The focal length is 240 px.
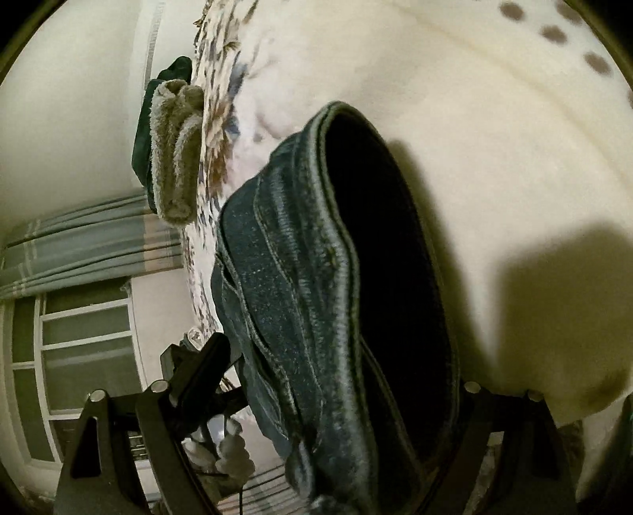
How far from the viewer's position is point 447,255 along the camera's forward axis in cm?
8.0

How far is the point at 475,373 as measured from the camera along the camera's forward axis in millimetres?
75

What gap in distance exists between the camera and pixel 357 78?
0.258ft

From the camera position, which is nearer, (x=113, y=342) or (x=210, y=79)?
(x=210, y=79)

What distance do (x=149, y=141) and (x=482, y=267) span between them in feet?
6.06

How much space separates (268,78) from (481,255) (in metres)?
0.15

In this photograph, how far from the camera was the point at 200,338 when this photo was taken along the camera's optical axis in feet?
3.38

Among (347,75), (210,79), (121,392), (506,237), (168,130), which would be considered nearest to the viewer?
(506,237)

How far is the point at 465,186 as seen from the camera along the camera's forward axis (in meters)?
0.07

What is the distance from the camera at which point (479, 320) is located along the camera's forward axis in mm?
73

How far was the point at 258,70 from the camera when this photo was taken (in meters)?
0.12

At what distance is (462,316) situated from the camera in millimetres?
78

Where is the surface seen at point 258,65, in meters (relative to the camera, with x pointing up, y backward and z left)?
(0.138, -0.119, 0.037)

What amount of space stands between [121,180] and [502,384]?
2.75 meters

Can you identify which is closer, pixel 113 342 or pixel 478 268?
pixel 478 268

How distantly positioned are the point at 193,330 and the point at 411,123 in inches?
48.35

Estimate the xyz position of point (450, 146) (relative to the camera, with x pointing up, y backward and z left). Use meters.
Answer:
(0.042, -0.065, -0.046)
